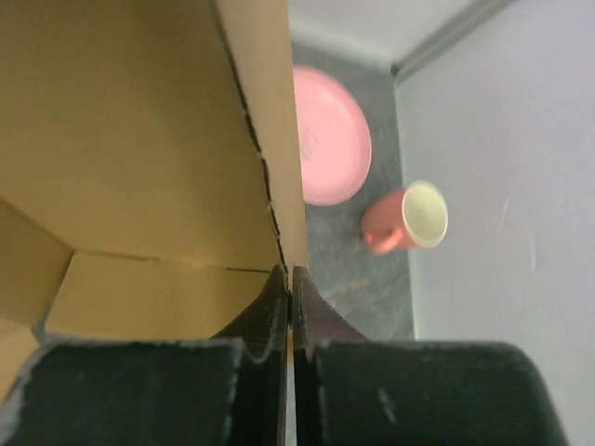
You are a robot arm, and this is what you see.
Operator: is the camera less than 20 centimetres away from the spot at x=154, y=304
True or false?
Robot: False.
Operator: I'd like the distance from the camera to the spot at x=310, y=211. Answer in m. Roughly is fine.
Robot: About 0.51 metres.
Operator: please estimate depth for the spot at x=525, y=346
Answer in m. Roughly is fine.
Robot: About 0.45 metres.
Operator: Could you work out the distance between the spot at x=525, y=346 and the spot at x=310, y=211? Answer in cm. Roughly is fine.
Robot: About 32 centimetres.
